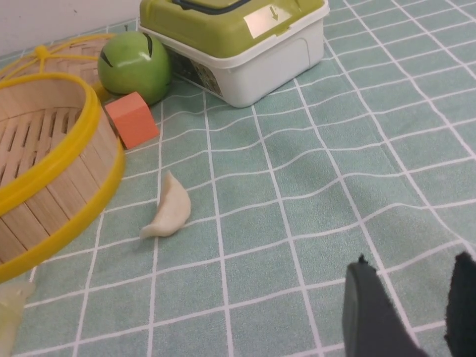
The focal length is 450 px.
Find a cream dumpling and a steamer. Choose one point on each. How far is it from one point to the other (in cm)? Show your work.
Cream dumpling: pixel (170, 208), depth ≈ 32.5 cm
Steamer: pixel (32, 198), depth ≈ 32.3 cm
Offset in the image plane ≈ 9.8 cm
Depth offset = 32.5 - 32.3 = 0.2 cm
Distance = √(offset in the image plane² + depth offset²) = √(9.8² + 0.2²) = 9.8 cm
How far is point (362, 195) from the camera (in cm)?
31.0
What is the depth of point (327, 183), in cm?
32.8
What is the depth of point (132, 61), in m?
0.45
